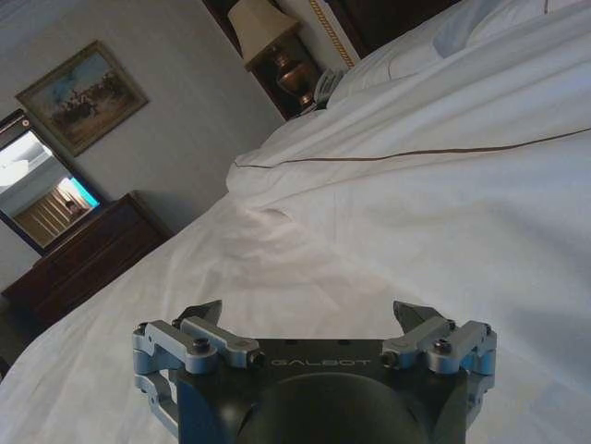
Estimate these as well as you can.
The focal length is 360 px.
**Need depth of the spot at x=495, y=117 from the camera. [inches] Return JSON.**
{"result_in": 13.6}

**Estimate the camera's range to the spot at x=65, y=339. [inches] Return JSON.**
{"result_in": 43.2}

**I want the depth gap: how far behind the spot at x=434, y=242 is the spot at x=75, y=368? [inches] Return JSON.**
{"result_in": 19.9}

